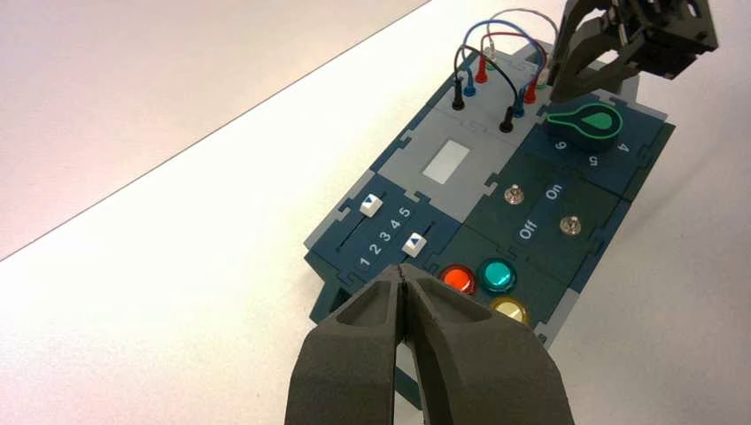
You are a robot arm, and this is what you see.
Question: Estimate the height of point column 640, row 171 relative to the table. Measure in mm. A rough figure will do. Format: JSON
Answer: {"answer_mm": 87}

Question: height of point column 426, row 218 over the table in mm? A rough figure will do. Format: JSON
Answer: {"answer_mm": 87}

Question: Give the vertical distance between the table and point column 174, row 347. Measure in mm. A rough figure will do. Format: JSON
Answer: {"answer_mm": 0}

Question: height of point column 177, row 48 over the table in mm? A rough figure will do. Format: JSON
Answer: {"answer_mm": 130}

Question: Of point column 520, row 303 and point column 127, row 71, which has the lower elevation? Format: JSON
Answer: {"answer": "point column 520, row 303"}

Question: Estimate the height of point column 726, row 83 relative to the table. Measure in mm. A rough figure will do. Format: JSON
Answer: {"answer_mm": 0}

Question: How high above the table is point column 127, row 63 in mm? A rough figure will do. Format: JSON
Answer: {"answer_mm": 144}

